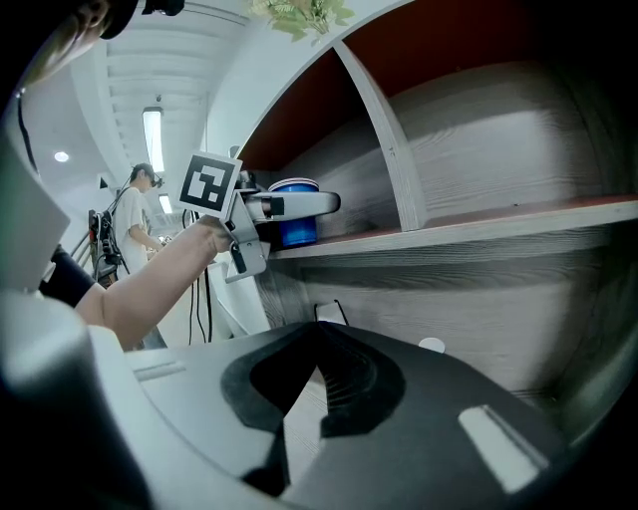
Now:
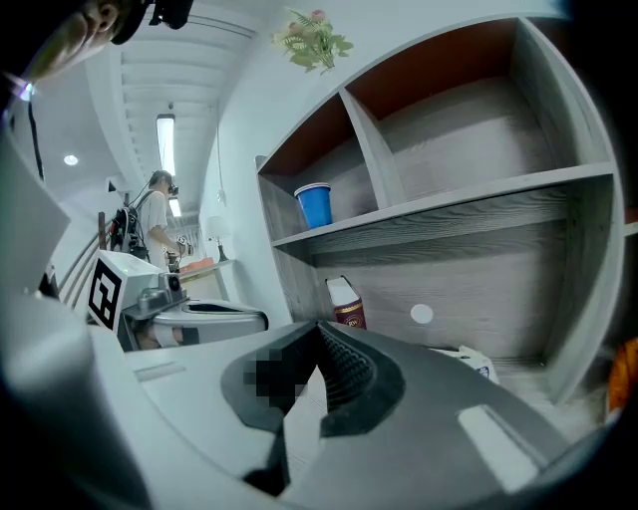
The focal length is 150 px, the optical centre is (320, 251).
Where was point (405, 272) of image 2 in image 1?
[415, 299]
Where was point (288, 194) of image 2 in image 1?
hidden
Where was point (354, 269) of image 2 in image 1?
[352, 290]
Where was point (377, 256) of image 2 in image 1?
[380, 277]
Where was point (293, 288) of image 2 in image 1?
[277, 308]
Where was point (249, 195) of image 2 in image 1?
hidden
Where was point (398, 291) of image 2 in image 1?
[404, 320]
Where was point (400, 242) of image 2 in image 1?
[412, 263]
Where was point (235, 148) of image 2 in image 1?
[221, 141]
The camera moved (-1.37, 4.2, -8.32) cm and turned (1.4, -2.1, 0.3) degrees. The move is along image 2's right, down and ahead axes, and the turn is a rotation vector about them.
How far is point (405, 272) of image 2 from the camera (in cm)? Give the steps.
In image 1: (415, 299)
Lens distortion: too large to triangulate
Estimated depth ≈ 30.2 cm
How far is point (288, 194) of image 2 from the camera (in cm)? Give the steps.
In image 1: hidden, so can't triangulate
Estimated depth ≈ 45.7 cm
